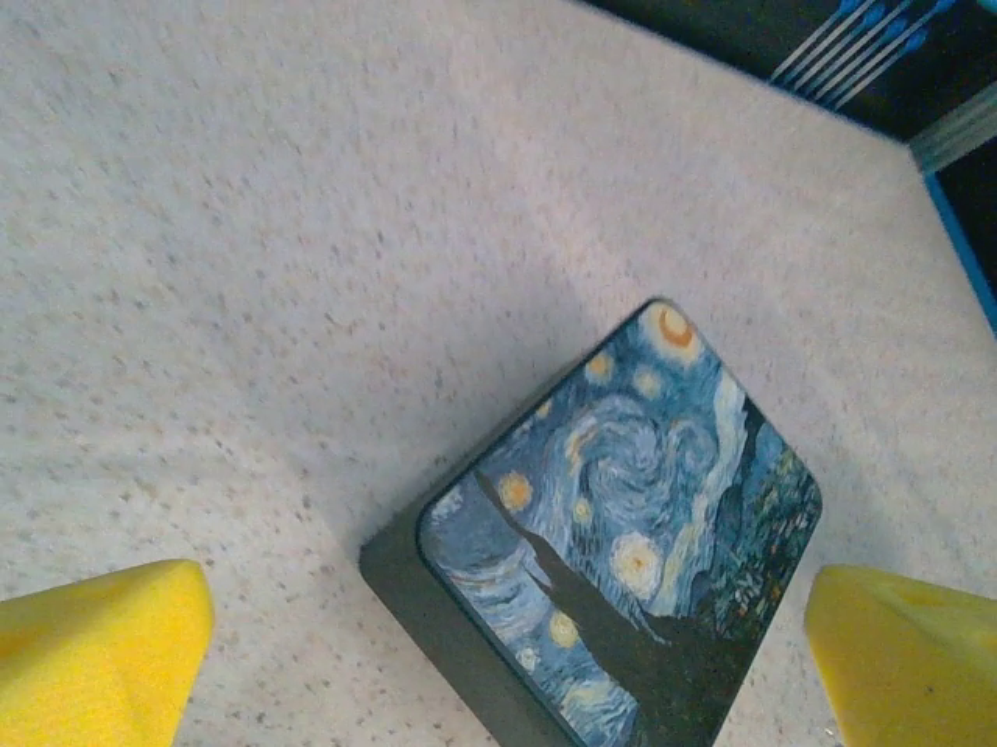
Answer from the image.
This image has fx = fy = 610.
What's the remaining forward stroke to the swirl-patterned box @ (589,579), in m? Format: JSON
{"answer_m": 0.087}

How far left or right should I steer the arm to line up with the swirl-patterned box @ (589,579), in m? Format: JSON Use signs: + is right.
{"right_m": 0.029}

